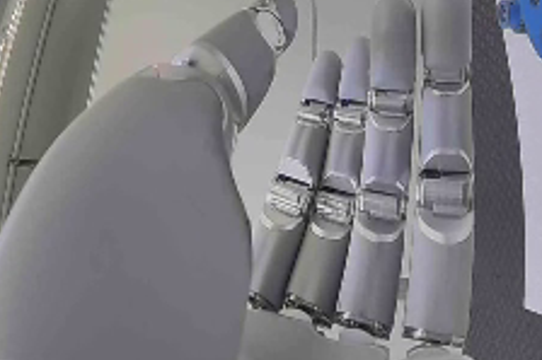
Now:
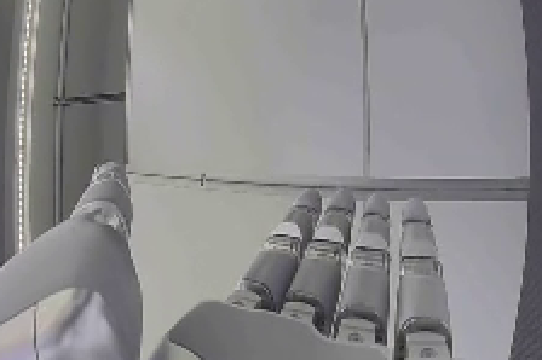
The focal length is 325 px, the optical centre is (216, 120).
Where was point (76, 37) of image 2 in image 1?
[38, 101]
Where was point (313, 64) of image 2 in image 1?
[262, 157]
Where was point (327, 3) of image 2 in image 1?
[281, 100]
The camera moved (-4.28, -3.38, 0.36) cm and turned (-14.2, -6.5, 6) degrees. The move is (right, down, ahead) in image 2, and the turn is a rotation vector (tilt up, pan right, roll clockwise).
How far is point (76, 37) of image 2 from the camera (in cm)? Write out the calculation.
Match in image 1: (38, 101)
Lens distortion: too large to triangulate
Estimated depth ≈ 170.0 cm
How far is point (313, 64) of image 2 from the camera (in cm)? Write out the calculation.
Match in image 1: (262, 157)
Lens distortion: too large to triangulate
Estimated depth ≈ 93.4 cm
